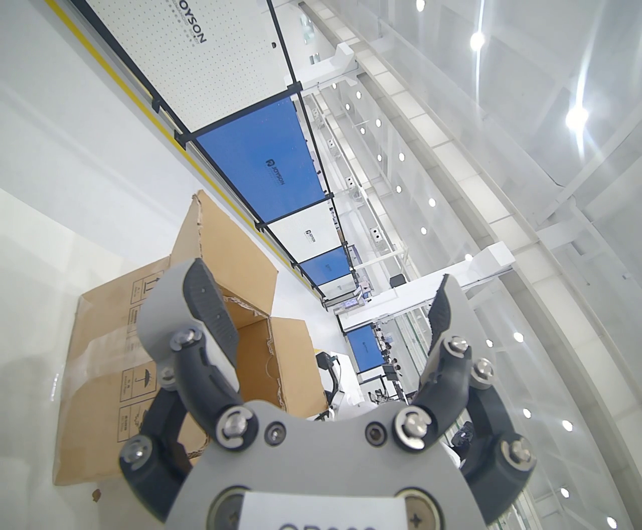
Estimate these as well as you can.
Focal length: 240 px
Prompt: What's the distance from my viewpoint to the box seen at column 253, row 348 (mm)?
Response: 540 millimetres

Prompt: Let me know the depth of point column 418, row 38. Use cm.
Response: 621.8 centimetres

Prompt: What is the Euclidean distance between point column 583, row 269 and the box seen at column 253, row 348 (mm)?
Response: 7963 millimetres

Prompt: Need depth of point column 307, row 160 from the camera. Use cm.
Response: 266.8 centimetres

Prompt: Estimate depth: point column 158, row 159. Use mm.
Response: 1671 millimetres

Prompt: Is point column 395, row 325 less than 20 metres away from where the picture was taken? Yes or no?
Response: yes

